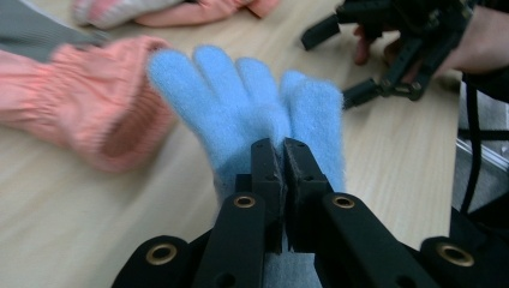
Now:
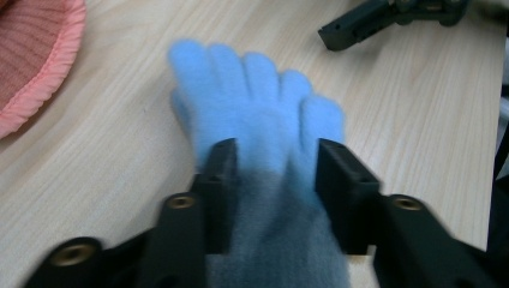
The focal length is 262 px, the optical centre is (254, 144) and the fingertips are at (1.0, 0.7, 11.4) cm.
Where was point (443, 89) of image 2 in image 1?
[415, 140]
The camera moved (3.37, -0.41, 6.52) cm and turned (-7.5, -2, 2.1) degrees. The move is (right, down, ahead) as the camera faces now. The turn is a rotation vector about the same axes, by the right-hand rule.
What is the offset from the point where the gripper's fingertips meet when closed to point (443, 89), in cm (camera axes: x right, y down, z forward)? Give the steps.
Same point in image 1: (415, 140)
Lens distortion: small
With the camera's turn undone = (415, 140) rotated by (7.5, 2, -2.1) degrees = (429, 99)
Parallax in x = 429 - 443 = -14 px
Pixels from centre = 429 - 254 = 175 px
Depth = (focal length * move right - pixels from centre * move ahead) / parallax = (262 * 3.37 - 175 * 6.52) / (-14) = (882.94 - 1141) / (-14) = -258.06 / (-14) = 18.4 cm
Right of the camera: about 13.5 cm
Down from the camera: about -3.9 cm
Offset = (right, down, depth) - fingertips = (13.5, -3.9, 18.4) - (1.0, 0.7, 11.4) = (12.5, -4.6, 7.0) cm
Between the fingers? no
